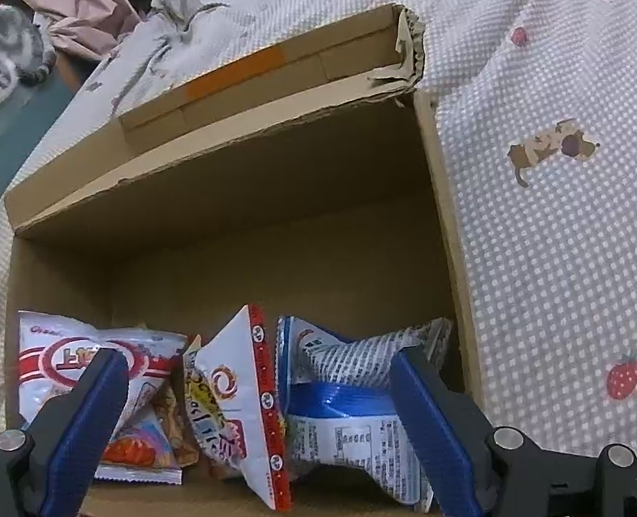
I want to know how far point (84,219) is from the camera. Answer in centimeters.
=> Maybe 24.2 cm.
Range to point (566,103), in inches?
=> It's roughly 11.0 in from the lens.
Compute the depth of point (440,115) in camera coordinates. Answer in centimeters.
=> I'd say 34.8 cm.
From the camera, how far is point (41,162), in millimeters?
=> Looks like 506 mm.
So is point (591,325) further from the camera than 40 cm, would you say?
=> No.
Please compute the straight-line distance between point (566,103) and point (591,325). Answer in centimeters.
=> Close to 17.8 cm.
